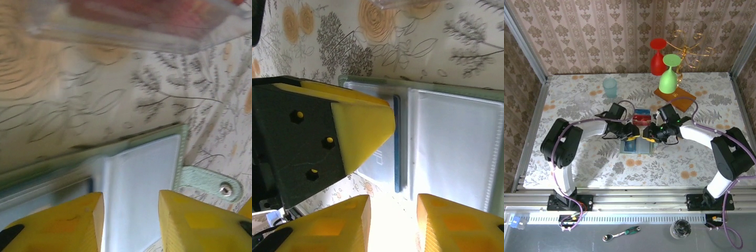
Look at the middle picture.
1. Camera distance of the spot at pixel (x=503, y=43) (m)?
0.097 m
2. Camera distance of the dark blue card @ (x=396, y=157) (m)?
0.164 m
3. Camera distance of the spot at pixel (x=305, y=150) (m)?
0.095 m
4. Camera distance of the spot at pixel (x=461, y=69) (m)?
0.116 m
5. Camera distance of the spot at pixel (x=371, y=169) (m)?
0.194 m
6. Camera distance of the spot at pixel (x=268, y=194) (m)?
0.109 m
